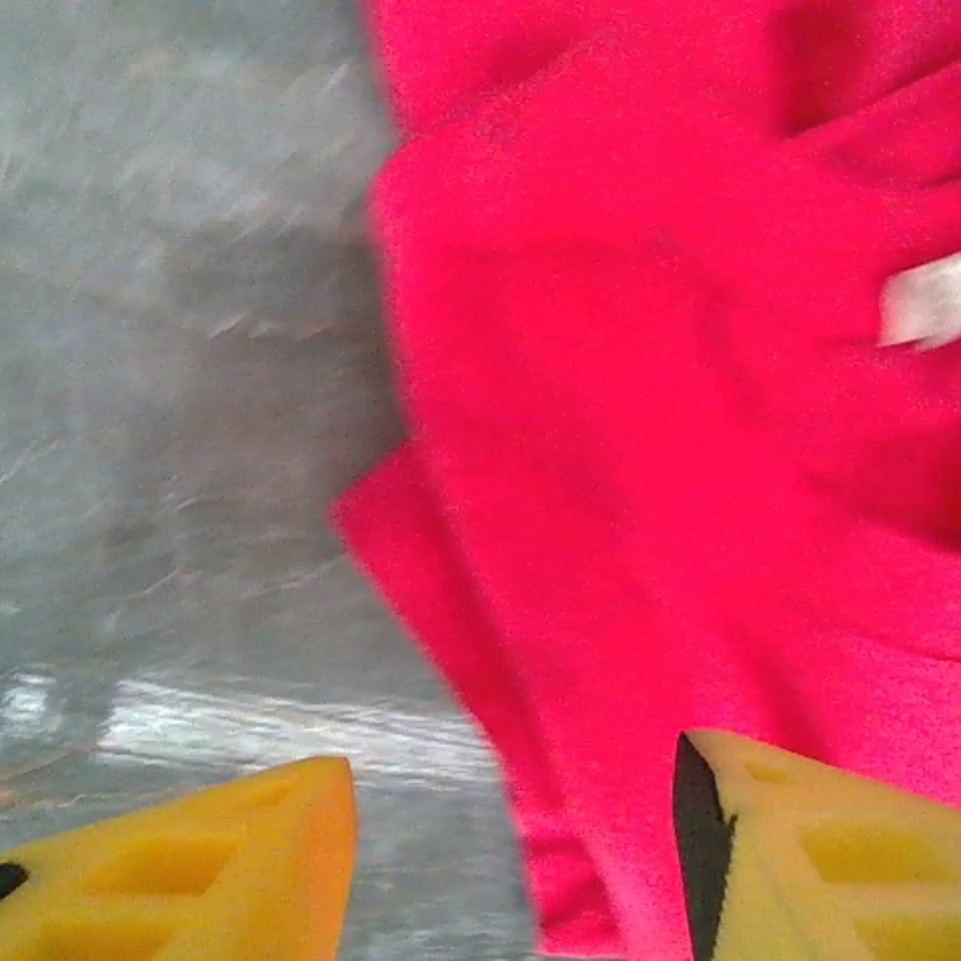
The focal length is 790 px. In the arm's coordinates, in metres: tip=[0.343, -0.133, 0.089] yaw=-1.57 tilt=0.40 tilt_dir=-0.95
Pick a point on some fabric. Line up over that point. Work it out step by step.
Fabric: at (675, 505)
Going straight down, the gripper lands at: (407, 592)
Offset right in the image ~ 0.052 m
Offset up in the image ~ 0.015 m
Image right, in the arm's axes = (cos(yaw), sin(yaw)) = (cos(-1.57), sin(-1.57)) = (0.001, -1.000)
Image up, in the arm's axes = (-sin(yaw), cos(yaw)) = (1.000, 0.001)
Move = offset right * image right + offset up * image up = 0.052 * (0.001, -1.000) + 0.015 * (1.000, 0.001) = (0.015, -0.052) m
Target = tip + move = (0.343, -0.133) + (0.015, -0.052) = (0.358, -0.185) m
Length of the move = sqrt(0.015**2 + (-0.052)**2) = 0.054 m
Already lined up (within 0.02 m)? 0.054 >= 0.02, so no
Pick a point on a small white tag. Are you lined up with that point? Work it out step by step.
Small white tag: at (937, 301)
Going straight down, the gripper lands at: (407, 592)
Offset right in the image ~ 0.103 m
Offset up in the image ~ 0.054 m
Image right, in the arm's axes = (cos(yaw), sin(yaw)) = (cos(-1.57), sin(-1.57)) = (0.001, -1.000)
Image up, in the arm's axes = (-sin(yaw), cos(yaw)) = (1.000, 0.001)
Move = offset right * image right + offset up * image up = 0.103 * (0.001, -1.000) + 0.054 * (1.000, 0.001) = (0.054, -0.103) m
Target = tip + move = (0.343, -0.133) + (0.054, -0.103) = (0.397, -0.236) m
Length of the move = sqrt(0.054**2 + (-0.103)**2) = 0.116 m
Lined up (within 0.02 m)? 0.116 >= 0.02, so no
